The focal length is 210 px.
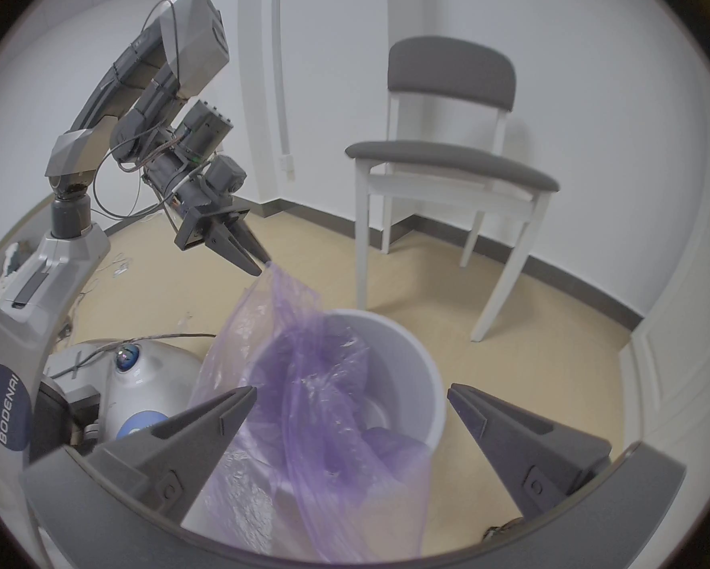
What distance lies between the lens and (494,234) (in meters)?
0.788

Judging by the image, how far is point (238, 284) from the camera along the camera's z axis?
0.715m

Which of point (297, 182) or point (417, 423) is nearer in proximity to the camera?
point (417, 423)

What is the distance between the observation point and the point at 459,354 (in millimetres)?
490

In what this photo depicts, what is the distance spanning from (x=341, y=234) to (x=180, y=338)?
80.1 centimetres

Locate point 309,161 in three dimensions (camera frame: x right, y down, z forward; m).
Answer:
(-0.221, -0.605, 0.913)

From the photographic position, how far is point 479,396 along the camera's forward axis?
0.068 meters

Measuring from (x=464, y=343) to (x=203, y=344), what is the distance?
742 mm

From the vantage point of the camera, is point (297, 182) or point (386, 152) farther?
point (297, 182)

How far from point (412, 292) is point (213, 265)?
854 mm

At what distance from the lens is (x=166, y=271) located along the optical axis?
0.791 m

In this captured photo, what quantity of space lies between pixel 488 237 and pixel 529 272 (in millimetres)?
239

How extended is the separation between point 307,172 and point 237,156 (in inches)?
23.43

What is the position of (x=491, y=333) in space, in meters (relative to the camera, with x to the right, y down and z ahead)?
(0.405, 0.143, 0.537)

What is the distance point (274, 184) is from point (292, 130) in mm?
376

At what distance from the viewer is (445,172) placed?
30.2 cm

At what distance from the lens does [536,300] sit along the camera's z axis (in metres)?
0.635

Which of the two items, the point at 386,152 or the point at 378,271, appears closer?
the point at 386,152

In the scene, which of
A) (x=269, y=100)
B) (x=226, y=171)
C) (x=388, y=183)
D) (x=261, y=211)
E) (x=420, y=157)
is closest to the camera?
(x=226, y=171)

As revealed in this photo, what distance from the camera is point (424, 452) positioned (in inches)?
5.92

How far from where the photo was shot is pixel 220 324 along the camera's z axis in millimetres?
568

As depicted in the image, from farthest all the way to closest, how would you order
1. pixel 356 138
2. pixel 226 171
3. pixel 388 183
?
pixel 356 138
pixel 388 183
pixel 226 171

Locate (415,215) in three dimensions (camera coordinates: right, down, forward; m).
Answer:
(0.305, -0.344, 0.991)
